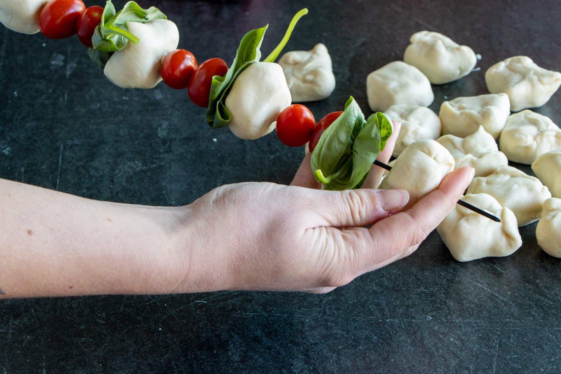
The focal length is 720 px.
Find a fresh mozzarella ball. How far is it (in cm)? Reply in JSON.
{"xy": [513, 192], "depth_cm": 47.8}
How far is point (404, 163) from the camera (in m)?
0.386
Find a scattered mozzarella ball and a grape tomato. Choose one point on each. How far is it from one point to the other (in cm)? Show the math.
Scattered mozzarella ball: at (480, 230), depth: about 45.4 cm
Grape tomato: at (322, 128), depth: about 39.8 cm
Offset in the image plane: about 11.9 cm
Depth offset = 45.4 - 39.8 = 5.6 cm
Distance = sqrt(offset in the image plane^2 + depth offset^2) = sqrt(11.9^2 + 5.6^2) = 13.2 cm
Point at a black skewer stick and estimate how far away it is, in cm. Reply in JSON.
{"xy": [459, 201], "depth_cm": 38.6}
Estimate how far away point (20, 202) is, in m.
0.346
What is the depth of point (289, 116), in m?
0.402
